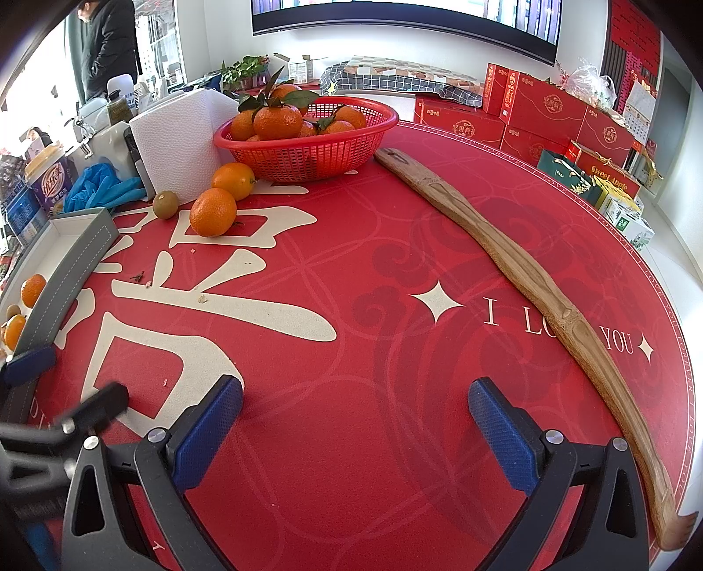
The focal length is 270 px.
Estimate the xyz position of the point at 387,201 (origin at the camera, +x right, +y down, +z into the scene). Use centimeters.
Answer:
(2.5, -7.6, 19.7)

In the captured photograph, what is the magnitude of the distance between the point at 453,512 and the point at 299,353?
0.10 meters

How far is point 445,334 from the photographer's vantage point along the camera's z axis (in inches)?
5.12

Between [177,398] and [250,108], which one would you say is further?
[250,108]

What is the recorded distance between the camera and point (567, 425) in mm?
95

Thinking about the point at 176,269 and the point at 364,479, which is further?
the point at 176,269

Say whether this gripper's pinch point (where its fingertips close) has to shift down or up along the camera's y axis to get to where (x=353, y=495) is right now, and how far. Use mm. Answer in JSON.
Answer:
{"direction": "down", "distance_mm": 40}

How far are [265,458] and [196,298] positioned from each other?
101 millimetres

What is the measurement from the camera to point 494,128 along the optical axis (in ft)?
3.13

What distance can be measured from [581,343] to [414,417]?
0.356 feet

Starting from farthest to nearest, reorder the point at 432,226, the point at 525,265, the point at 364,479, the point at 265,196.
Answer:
the point at 265,196, the point at 432,226, the point at 525,265, the point at 364,479

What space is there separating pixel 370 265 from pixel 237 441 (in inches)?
4.60

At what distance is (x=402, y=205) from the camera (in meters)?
0.19

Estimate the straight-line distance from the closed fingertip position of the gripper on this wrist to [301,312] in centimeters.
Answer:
4.2

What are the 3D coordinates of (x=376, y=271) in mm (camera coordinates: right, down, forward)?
(13, -17, 154)

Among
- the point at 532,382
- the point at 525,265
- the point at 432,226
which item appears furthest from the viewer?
the point at 432,226

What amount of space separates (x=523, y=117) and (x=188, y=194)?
4.385 feet

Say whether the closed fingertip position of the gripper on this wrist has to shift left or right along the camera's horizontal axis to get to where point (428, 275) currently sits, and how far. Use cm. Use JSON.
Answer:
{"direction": "right", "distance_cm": 4.2}

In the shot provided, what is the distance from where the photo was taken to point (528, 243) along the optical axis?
0.570 ft

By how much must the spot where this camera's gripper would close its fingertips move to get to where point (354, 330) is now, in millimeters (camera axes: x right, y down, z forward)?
(-1, -22, 2)

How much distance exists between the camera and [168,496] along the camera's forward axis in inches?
1.55

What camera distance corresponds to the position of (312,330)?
131 millimetres

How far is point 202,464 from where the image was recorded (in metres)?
0.07

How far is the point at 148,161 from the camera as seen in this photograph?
0.540 ft

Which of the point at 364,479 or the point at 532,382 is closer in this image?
the point at 364,479

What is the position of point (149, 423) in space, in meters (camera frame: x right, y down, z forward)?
(-0.103, 0.062, 0.097)

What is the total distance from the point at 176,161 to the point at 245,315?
0.536 feet
